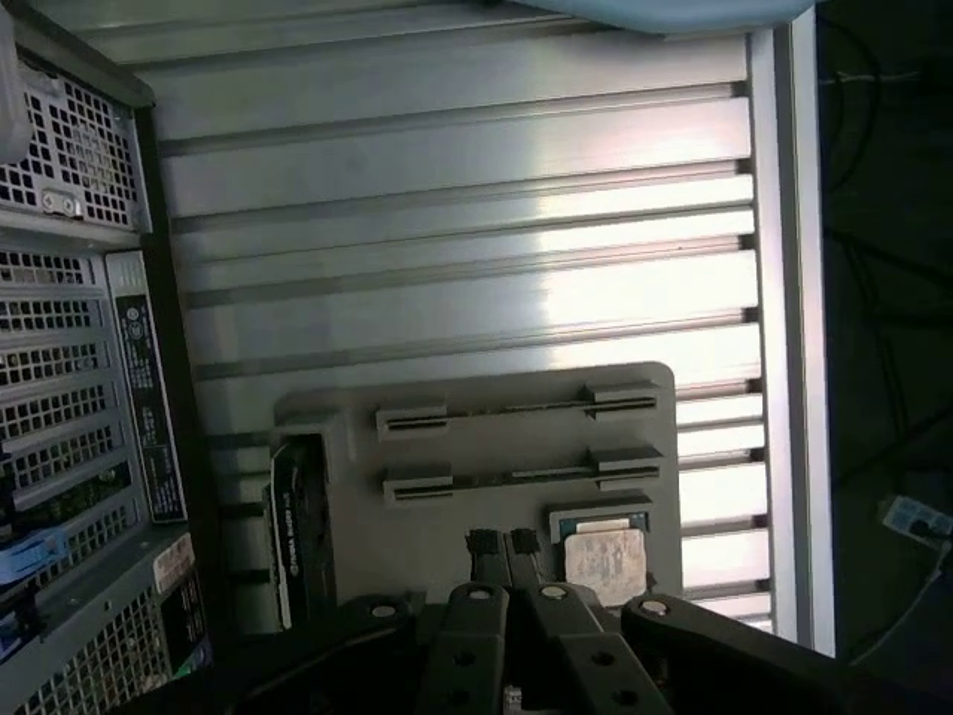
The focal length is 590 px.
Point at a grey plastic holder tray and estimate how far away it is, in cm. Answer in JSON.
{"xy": [432, 461], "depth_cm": 31.7}
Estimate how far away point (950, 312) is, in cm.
109.4
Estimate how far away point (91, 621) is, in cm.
22.8
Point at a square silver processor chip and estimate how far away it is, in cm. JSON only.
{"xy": [603, 559], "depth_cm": 31.4}
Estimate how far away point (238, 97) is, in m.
0.300
